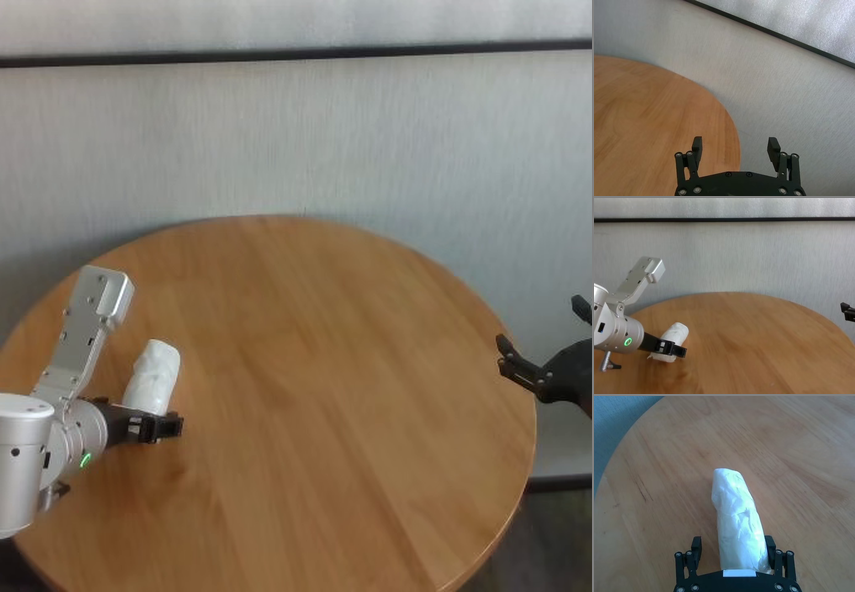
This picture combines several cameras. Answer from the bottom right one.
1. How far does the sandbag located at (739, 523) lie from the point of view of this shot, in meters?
around 0.149 meters
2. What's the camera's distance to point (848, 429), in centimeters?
around 25.5 centimeters
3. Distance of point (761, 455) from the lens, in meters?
around 0.241 meters
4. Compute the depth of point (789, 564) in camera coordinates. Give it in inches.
around 5.0 inches
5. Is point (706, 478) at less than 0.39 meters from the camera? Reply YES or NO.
YES
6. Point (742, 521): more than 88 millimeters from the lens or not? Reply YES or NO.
YES
